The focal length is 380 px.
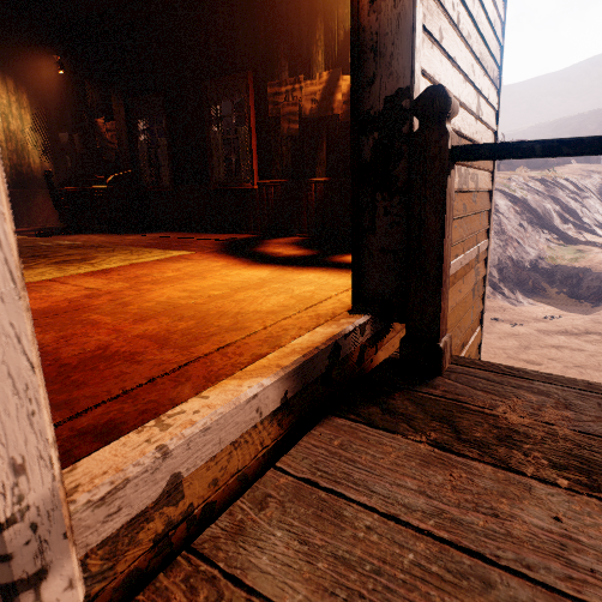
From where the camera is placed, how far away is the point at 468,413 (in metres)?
1.37

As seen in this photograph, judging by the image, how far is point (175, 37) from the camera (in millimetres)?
6421

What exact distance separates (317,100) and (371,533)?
5.44 metres

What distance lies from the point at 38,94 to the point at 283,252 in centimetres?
865

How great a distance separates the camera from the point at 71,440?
1.13m

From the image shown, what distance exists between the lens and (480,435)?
1.24 m

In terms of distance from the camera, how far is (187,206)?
7190mm

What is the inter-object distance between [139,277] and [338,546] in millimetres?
2848

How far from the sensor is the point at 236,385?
118 centimetres

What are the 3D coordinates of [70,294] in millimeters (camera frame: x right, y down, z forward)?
(-1584, -55, 2776)

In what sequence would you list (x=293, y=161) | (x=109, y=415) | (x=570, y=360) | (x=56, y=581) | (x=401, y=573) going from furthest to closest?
1. (x=570, y=360)
2. (x=293, y=161)
3. (x=109, y=415)
4. (x=401, y=573)
5. (x=56, y=581)

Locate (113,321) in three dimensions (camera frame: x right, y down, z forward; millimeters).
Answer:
(-994, 105, 2137)

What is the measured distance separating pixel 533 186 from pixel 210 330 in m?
30.7

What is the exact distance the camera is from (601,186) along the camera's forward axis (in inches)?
1296

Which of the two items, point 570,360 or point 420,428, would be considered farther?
point 570,360

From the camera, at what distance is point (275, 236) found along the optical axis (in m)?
6.00

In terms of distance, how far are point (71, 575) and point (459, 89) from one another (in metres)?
3.20

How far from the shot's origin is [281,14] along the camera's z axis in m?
5.21

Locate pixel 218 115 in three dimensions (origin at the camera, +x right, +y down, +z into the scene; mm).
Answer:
(-1357, -3113, 6365)

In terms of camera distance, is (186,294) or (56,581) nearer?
(56,581)

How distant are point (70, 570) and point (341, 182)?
203 inches

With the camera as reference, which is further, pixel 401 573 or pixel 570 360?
pixel 570 360

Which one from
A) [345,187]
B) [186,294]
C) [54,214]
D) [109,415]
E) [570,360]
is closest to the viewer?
[109,415]
